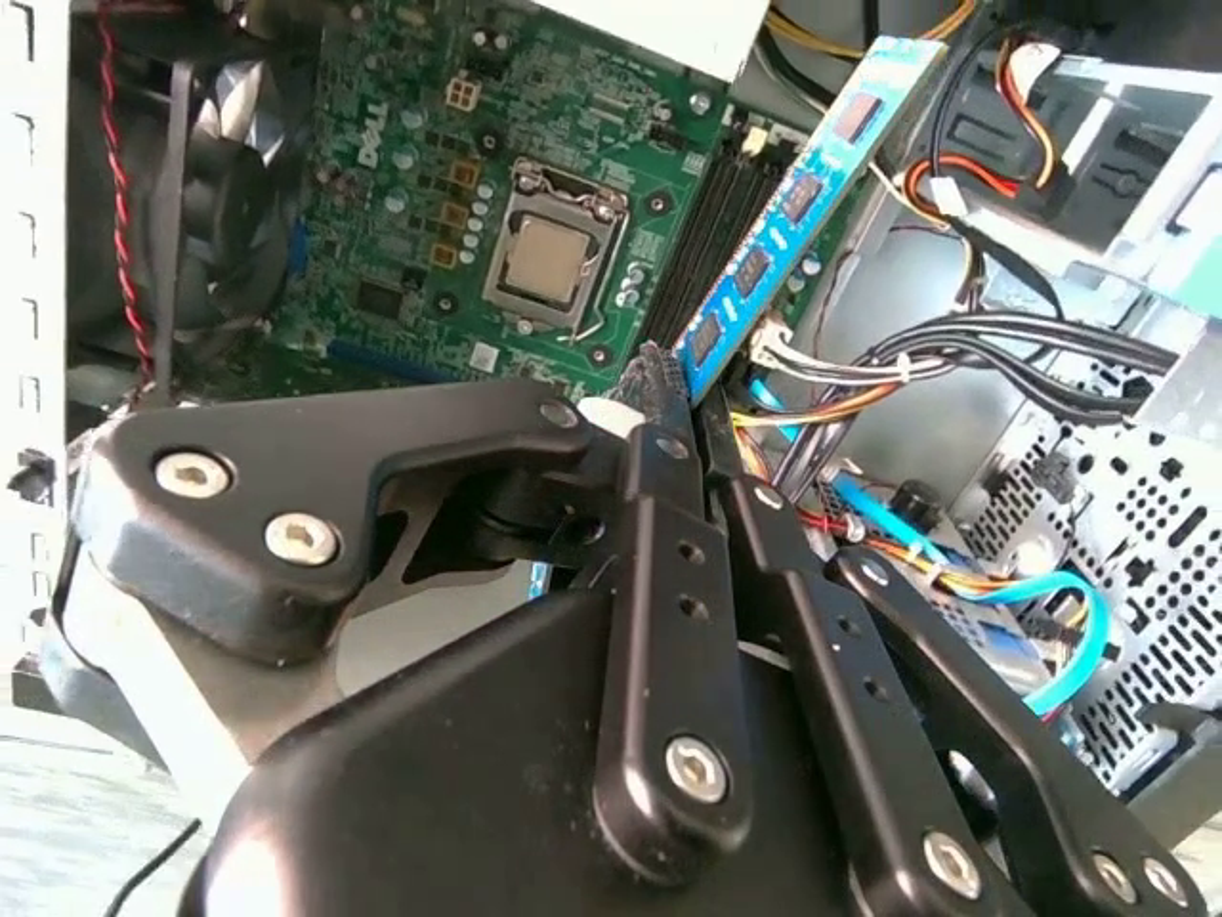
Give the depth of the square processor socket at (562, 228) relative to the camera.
32.3 cm
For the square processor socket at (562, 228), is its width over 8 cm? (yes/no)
no
